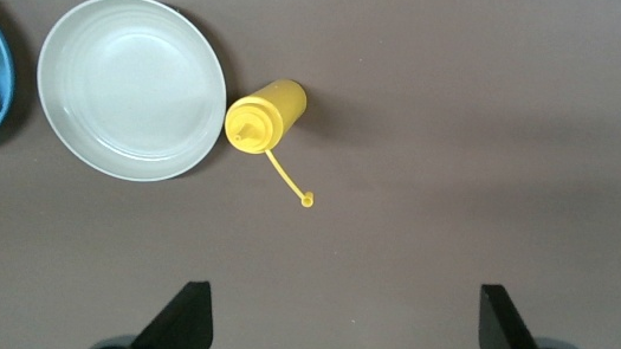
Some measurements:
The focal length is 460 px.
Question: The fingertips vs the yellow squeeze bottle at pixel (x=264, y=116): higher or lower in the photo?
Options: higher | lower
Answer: lower

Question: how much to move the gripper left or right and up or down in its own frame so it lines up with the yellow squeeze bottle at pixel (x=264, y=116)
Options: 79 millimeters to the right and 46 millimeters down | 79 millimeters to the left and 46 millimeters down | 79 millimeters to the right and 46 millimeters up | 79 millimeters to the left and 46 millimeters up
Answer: 79 millimeters to the left and 46 millimeters up

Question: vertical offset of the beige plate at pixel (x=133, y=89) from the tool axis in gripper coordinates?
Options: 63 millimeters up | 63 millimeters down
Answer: 63 millimeters up

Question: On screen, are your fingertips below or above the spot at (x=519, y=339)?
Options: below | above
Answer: above

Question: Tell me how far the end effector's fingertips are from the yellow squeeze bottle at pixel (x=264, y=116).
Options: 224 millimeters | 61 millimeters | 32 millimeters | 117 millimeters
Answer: 224 millimeters

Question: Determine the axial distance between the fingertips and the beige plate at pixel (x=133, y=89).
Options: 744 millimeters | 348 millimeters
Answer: 348 millimeters

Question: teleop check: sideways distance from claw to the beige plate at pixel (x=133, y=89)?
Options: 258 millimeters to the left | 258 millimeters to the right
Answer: 258 millimeters to the left

